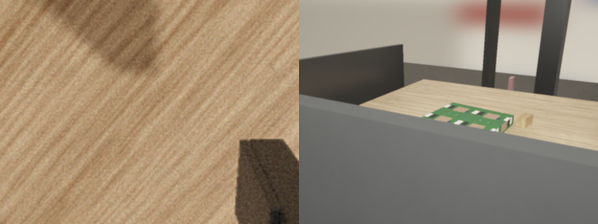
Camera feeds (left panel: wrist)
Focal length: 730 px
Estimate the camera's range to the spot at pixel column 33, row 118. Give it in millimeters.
167 mm
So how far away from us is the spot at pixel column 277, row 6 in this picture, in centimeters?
16 cm
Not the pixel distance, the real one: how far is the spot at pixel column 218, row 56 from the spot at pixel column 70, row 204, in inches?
2 in
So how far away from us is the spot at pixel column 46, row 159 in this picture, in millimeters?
171 mm
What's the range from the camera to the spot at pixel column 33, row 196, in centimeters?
17 cm
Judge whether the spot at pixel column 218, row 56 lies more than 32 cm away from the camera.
Nope
